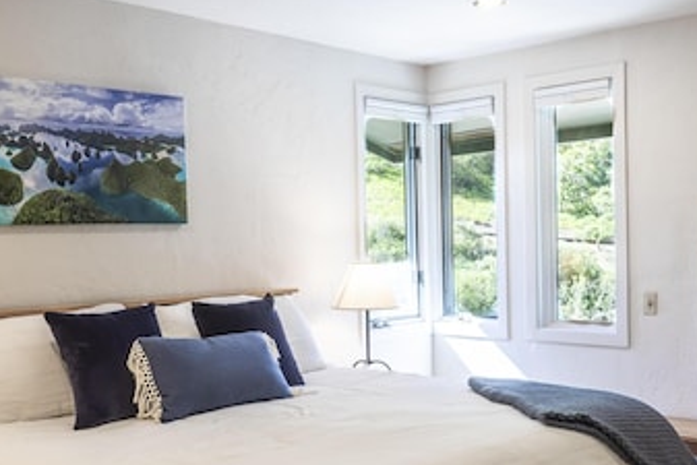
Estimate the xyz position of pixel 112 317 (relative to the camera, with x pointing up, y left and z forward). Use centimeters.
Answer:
(-32, 89, 332)

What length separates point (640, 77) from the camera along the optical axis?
4624 mm

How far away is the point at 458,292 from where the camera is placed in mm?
5542

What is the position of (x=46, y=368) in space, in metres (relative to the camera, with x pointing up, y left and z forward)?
(-0.49, 1.09, 3.17)

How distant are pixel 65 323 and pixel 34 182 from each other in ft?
2.50

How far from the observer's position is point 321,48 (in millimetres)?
4927

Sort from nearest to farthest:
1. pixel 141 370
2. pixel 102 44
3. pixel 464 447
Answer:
1. pixel 464 447
2. pixel 141 370
3. pixel 102 44

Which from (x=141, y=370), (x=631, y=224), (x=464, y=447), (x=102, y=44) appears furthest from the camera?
(x=631, y=224)

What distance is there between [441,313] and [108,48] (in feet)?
8.66

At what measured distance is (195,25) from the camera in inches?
170

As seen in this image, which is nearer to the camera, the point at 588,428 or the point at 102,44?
the point at 588,428

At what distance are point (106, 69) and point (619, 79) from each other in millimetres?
2584

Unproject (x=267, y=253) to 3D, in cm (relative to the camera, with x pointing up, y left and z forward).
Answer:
(-11, 42, 463)

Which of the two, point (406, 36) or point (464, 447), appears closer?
point (464, 447)

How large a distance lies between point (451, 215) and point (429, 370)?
978 millimetres

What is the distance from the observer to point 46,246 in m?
3.72

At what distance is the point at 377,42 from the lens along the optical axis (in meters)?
4.89

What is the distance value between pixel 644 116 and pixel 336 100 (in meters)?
1.65

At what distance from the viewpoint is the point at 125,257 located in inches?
158

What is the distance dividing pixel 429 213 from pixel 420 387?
216 cm

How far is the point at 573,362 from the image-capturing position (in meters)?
4.86

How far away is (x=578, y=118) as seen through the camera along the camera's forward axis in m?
4.97
